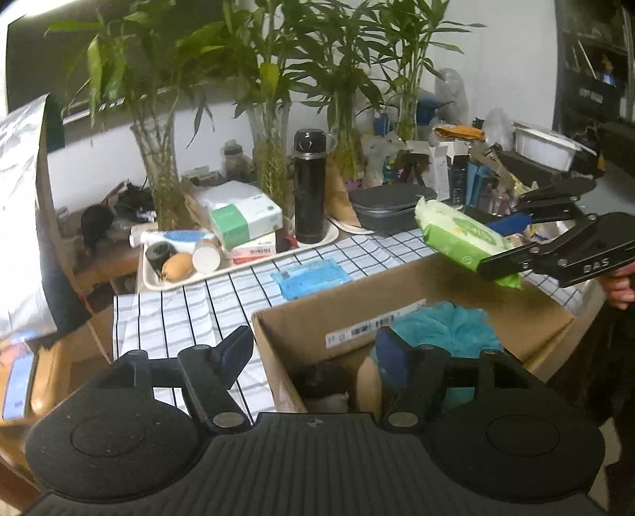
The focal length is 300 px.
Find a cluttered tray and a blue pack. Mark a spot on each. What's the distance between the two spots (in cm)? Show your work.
Cluttered tray: pixel (238, 270), depth ≈ 56.0 cm
Blue pack: pixel (312, 278), depth ≈ 52.1 cm
Offset across the image ≈ 14.4 cm
Depth offset = 56.0 - 52.1 = 3.9 cm
Total distance = √(offset across the image² + depth offset²) = √(14.4² + 3.9²) = 14.9 cm
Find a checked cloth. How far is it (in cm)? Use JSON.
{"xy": [191, 310], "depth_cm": 46.7}
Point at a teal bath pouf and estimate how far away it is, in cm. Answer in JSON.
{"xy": [445, 326], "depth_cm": 24.3}
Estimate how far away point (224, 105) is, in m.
1.00
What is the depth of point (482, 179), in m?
0.68
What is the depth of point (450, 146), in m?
0.72
